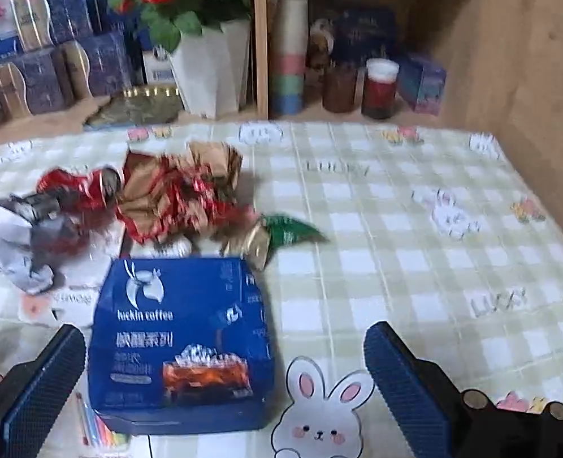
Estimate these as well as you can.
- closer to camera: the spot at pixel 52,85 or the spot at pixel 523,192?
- the spot at pixel 523,192
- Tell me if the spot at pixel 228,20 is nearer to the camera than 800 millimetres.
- yes
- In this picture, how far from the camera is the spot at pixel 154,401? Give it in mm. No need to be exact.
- 198 millimetres
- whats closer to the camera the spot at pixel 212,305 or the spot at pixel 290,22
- the spot at pixel 212,305
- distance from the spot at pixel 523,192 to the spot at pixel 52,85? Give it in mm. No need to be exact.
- 1014 millimetres
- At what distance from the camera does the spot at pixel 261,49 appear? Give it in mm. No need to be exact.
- 527 millimetres
